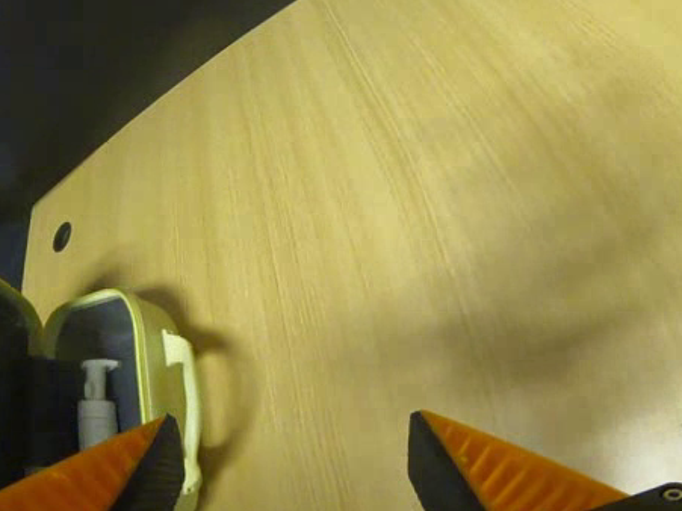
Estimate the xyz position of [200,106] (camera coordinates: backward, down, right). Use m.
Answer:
(-0.582, -0.219, -0.181)

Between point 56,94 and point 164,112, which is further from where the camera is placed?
point 164,112

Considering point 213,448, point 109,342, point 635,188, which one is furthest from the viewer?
point 109,342

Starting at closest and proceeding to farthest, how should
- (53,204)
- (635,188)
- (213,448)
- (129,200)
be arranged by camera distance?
1. (635,188)
2. (213,448)
3. (129,200)
4. (53,204)

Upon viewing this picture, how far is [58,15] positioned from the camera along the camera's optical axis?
0.40m

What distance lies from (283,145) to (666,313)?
0.39 meters

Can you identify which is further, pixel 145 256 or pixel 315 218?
pixel 145 256

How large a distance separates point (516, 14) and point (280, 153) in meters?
0.29

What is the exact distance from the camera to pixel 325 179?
44.5 cm

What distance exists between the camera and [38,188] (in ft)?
2.25

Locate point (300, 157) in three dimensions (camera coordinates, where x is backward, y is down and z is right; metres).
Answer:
(-0.468, -0.109, -0.039)

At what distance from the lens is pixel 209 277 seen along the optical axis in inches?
18.90

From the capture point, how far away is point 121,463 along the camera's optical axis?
0.381ft

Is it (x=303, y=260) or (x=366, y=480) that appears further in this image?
(x=303, y=260)

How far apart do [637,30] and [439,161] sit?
0.23 metres

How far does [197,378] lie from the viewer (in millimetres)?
416

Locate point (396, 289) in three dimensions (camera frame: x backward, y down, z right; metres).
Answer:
(-0.375, 0.030, 0.044)

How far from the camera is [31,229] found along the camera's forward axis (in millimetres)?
740

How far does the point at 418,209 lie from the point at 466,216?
0.04 meters

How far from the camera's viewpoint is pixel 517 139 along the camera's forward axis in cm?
36.3

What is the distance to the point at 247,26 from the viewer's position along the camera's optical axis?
1.826ft

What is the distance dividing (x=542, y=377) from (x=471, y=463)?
211mm

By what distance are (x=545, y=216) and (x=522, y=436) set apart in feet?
0.58
